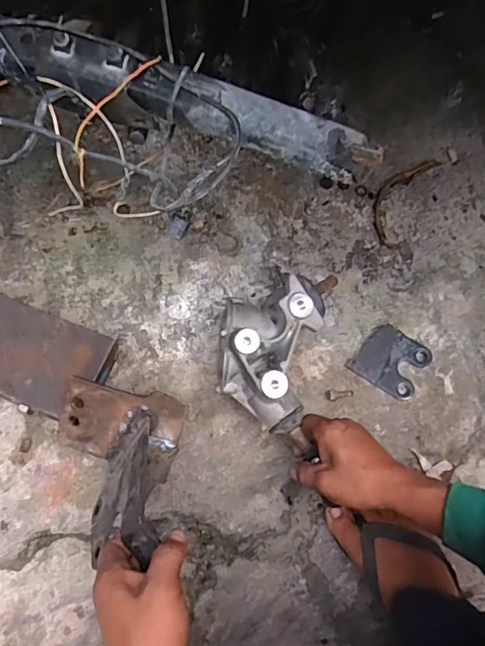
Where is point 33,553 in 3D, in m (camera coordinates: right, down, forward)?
(-0.249, 0.275, 0.581)

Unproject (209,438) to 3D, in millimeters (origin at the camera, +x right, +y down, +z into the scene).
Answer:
(-41, 143, 606)

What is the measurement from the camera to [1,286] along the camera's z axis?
65.6 cm

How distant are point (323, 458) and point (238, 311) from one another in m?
0.188

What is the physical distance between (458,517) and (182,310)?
0.405 m

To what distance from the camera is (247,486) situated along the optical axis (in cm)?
59.9

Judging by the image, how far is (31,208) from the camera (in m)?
0.699

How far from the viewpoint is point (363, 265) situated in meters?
0.713

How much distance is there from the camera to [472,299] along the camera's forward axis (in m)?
0.703

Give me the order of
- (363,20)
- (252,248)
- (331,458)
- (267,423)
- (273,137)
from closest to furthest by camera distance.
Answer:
1. (273,137)
2. (331,458)
3. (267,423)
4. (252,248)
5. (363,20)

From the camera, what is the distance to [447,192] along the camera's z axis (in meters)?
0.767

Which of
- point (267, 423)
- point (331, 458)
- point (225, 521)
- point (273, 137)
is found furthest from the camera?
point (225, 521)

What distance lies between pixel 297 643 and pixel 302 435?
0.256 meters

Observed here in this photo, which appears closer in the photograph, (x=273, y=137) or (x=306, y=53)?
(x=273, y=137)

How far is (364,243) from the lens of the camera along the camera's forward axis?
0.723 meters

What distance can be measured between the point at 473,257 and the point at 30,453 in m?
0.667

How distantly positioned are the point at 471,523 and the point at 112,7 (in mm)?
902

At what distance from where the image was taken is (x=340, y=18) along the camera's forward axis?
1007 mm

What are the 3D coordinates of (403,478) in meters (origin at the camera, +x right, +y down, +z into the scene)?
(0.150, 0.145, 0.452)

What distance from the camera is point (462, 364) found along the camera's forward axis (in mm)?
674

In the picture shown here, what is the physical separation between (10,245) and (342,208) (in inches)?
19.05

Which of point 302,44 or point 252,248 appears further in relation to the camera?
point 302,44

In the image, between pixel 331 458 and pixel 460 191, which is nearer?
pixel 331 458
